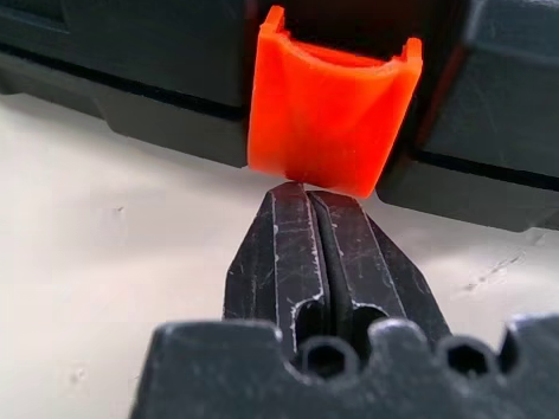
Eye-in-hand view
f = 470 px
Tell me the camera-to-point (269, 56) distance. It's 68 mm away.
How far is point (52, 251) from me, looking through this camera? 115 mm or so.
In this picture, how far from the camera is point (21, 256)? That's 114 mm.
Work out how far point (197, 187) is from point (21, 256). Roughly 46 mm.
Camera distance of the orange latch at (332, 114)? Around 73 mm.
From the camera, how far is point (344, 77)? 66 mm, roughly.
